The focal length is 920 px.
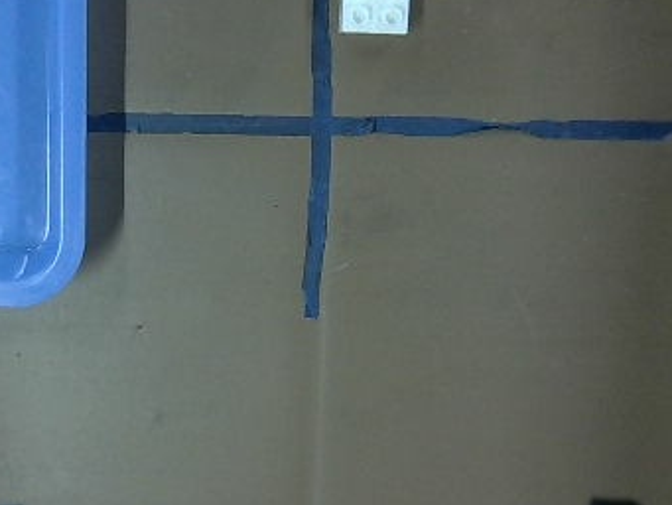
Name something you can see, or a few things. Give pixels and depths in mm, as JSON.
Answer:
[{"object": "tray", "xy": [75, 16], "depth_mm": 416}]

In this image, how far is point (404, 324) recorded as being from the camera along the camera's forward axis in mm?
492

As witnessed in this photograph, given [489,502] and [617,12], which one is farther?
[489,502]

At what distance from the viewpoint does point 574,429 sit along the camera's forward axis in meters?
0.510

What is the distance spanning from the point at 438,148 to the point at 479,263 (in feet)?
0.209

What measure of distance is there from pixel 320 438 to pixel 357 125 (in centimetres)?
16.9

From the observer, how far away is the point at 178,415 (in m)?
0.495

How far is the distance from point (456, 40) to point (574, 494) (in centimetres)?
25.0

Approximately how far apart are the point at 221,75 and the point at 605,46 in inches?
7.54

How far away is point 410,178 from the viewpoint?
475mm

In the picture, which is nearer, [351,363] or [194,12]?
[194,12]

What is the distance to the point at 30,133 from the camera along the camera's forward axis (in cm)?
45.7

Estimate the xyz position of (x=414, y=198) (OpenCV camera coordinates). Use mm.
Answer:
(40, -28, 477)

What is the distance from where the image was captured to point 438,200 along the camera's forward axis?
478 millimetres

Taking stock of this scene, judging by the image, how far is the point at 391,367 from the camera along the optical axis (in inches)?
19.54

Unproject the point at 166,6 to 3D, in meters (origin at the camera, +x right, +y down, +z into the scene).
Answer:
(-0.085, -0.123, 0.448)

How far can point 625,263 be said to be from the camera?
1.613 feet

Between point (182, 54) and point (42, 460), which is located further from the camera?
point (42, 460)
